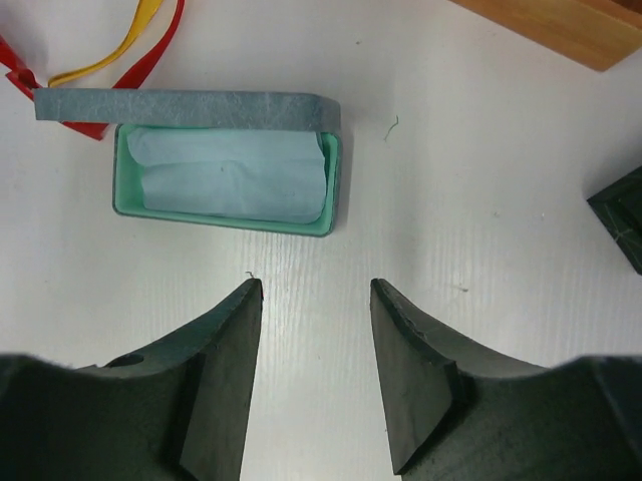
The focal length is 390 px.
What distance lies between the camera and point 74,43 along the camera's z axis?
0.292 metres

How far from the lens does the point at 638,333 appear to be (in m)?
0.227

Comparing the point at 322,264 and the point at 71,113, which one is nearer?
the point at 71,113

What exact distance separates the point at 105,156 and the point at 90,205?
0.132 feet

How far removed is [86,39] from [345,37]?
19.6 centimetres

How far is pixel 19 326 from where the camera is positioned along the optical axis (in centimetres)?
32.5

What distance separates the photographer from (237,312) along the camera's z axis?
10.7 cm

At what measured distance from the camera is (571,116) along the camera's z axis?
0.226 m

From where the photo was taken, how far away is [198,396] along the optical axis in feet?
0.229

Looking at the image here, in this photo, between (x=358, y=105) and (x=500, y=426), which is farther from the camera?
(x=358, y=105)

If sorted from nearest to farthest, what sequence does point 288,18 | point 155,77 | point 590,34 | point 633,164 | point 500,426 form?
point 500,426, point 590,34, point 633,164, point 288,18, point 155,77

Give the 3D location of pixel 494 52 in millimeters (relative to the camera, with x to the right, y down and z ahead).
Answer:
(104, -113, 232)

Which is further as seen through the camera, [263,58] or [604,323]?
[263,58]

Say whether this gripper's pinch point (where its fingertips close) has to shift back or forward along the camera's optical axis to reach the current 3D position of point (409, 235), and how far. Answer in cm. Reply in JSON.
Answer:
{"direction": "forward", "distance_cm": 10.1}

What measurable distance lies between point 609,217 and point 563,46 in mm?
99

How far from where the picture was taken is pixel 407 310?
10.9 centimetres

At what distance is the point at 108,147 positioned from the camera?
294 millimetres

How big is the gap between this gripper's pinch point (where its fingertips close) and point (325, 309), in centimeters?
12.0

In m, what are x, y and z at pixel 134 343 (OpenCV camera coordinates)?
(-0.144, 0.079, 0.302)

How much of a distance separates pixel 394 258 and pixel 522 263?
0.077 m

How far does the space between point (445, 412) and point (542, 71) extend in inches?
9.26

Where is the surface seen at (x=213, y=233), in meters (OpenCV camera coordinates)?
(-0.077, -0.006, 0.280)

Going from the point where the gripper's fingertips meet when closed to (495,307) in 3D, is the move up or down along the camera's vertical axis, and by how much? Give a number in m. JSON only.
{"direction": "down", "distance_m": 0.024}

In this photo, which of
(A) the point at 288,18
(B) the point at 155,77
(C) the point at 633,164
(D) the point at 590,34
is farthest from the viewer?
(B) the point at 155,77

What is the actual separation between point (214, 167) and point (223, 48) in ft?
0.270

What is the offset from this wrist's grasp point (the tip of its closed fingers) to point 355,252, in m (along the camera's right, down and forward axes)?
(0.025, -0.010, 0.110)

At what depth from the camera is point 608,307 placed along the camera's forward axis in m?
0.229
